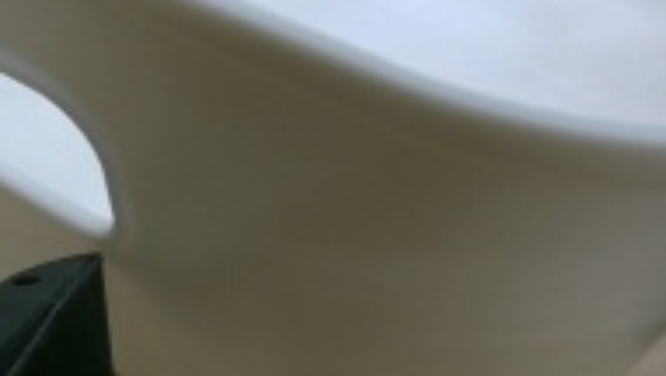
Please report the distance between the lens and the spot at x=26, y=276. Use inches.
3 inches
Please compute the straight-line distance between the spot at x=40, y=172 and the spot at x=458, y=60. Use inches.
5 inches
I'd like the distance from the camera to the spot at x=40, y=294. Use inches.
3 inches
